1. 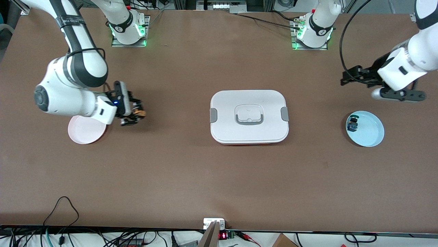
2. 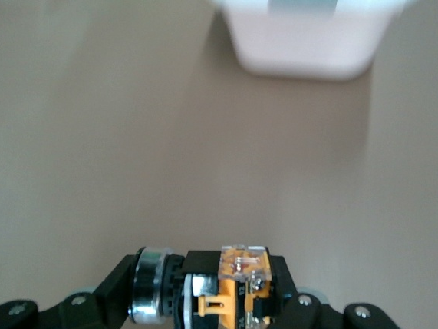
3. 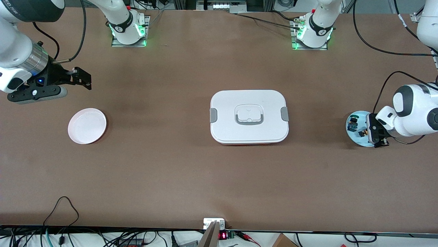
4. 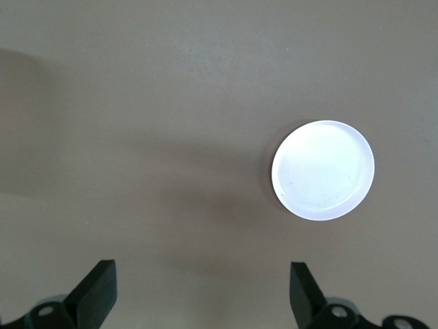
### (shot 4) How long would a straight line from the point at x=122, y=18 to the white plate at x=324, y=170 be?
442 mm.

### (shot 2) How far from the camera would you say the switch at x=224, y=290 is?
127 mm.

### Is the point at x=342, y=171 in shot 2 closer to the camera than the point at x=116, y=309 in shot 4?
Yep.

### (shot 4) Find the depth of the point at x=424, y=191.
552 mm.

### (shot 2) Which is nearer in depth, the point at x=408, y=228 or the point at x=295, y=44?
The point at x=408, y=228.

